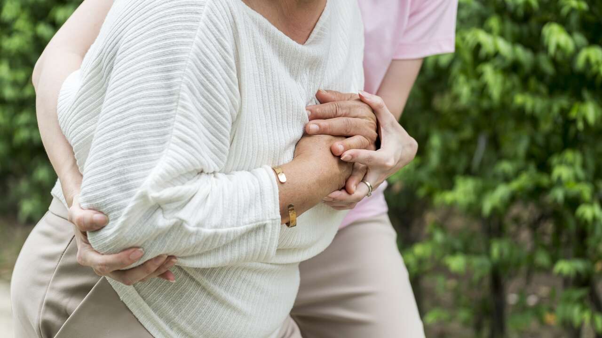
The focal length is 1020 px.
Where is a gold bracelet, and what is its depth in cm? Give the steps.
Position in the image: (290, 205)
Opposite edges: (277, 166), (294, 226)
Size in the image = √((294 - 277)² + (226 - 166)²) = 62 px
Real size ≈ 8.0 cm
Depth = focal length · real size / size in the image = 1020 · 8.0 / 62 = 131.6 cm
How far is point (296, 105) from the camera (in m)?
1.35
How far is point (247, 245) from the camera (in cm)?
126.4
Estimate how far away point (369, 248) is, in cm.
167.6
